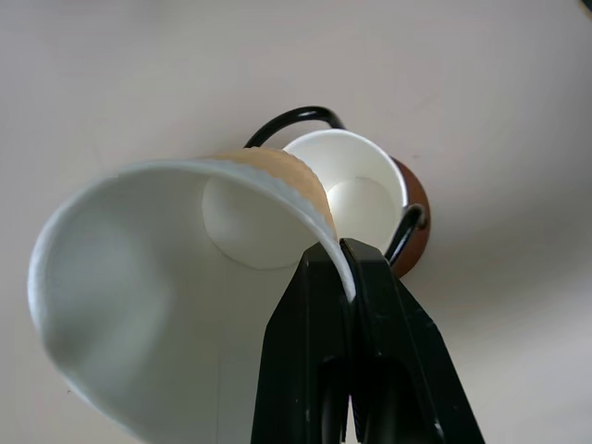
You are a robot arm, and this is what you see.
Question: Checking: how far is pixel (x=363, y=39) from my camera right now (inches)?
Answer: 11.0

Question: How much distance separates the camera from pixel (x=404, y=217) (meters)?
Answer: 0.170

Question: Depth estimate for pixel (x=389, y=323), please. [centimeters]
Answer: 6.2

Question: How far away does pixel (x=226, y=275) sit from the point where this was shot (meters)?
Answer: 0.145

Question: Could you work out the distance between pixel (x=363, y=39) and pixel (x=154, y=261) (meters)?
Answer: 0.248

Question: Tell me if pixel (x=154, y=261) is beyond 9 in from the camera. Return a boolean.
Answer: False

